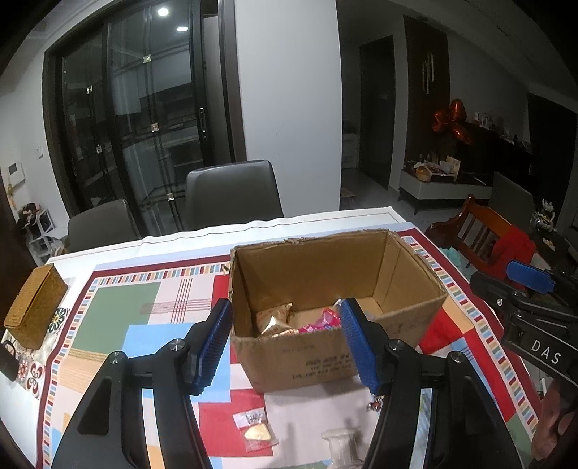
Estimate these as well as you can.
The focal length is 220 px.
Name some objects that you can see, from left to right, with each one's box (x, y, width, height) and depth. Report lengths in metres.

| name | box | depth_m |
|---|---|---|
| black leather chair | [185, 160, 98, 71] | 0.859 |
| cardboard box | [230, 230, 217, 162] | 0.306 |
| gold snack packet | [255, 303, 37, 31] | 0.321 |
| gold snack packet | [261, 316, 37, 21] | 0.299 |
| red foil balloon | [432, 109, 18, 24] | 1.715 |

